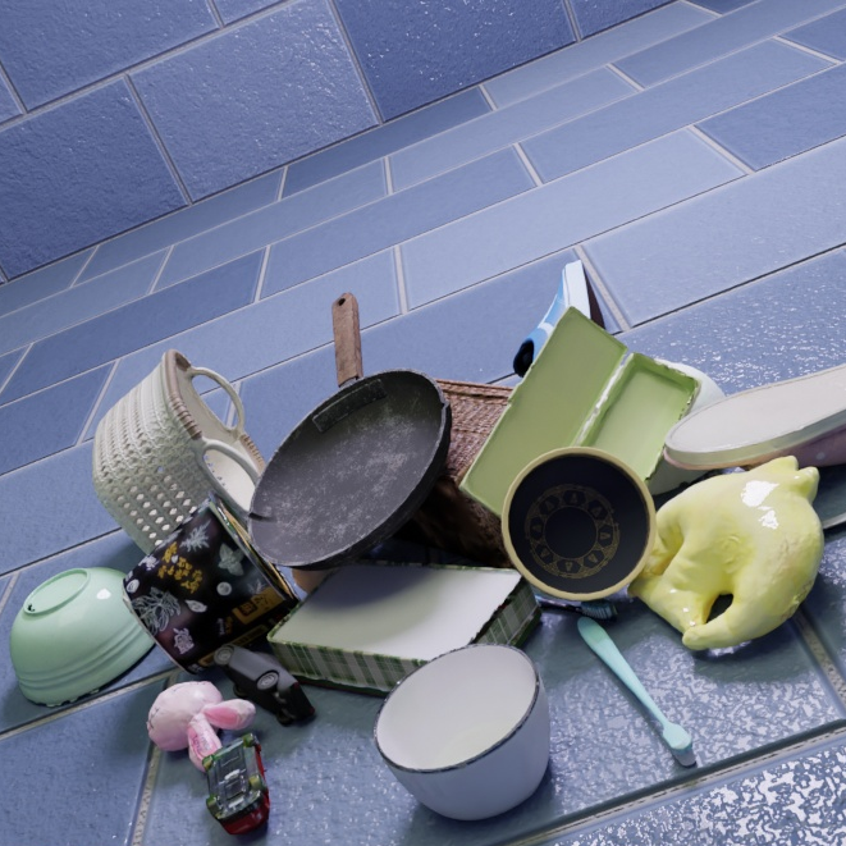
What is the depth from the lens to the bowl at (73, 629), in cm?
110.8
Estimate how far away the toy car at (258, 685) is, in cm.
93.1
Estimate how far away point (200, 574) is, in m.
0.958
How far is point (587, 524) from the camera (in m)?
0.848
